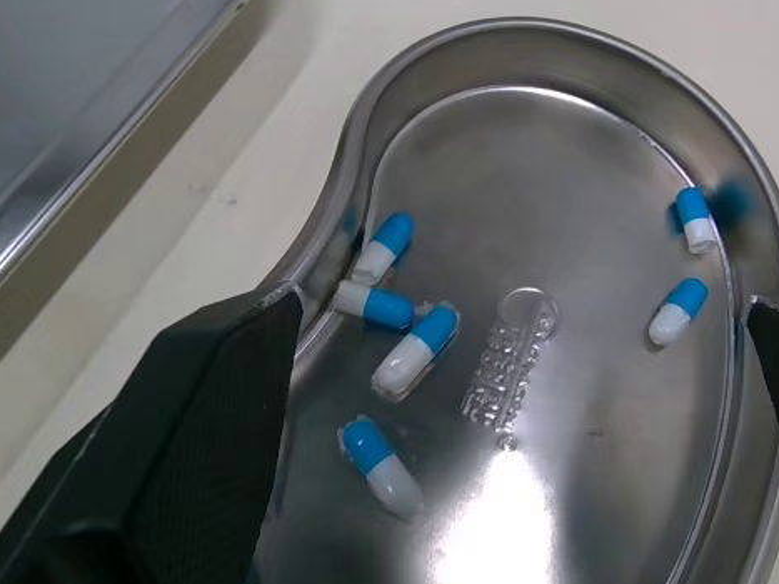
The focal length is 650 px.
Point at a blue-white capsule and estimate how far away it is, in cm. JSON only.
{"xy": [694, 212], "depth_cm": 17.2}
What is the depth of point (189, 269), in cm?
15.5
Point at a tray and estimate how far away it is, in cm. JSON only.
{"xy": [601, 521], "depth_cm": 13.7}
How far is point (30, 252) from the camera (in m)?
0.128
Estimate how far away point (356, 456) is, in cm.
13.2
